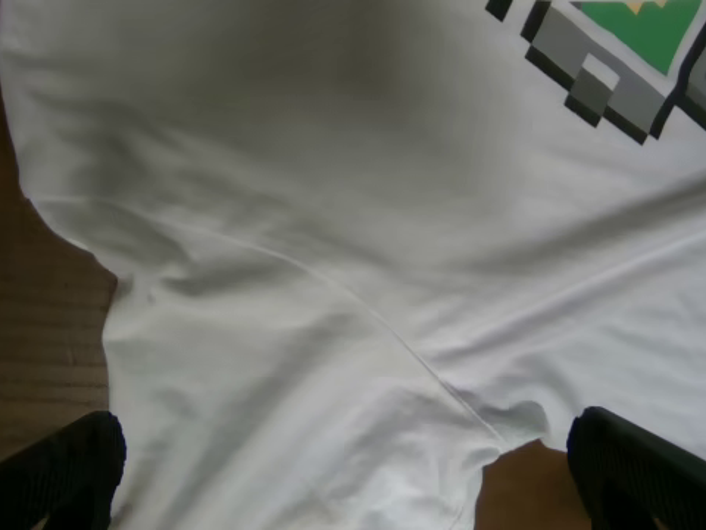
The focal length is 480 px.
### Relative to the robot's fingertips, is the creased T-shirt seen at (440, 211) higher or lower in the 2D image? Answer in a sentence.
The creased T-shirt seen at (440, 211) is higher in the 2D image.

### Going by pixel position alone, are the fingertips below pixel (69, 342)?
Yes.

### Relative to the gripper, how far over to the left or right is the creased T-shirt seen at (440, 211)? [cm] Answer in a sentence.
The lateral move that lines the hand up with the creased T-shirt seen at (440, 211) is 3.8 cm right.

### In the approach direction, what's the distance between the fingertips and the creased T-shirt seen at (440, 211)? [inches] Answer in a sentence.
Only counting the approach direction, the creased T-shirt seen at (440, 211) is forward of the fingertip plane by 4.4 in.

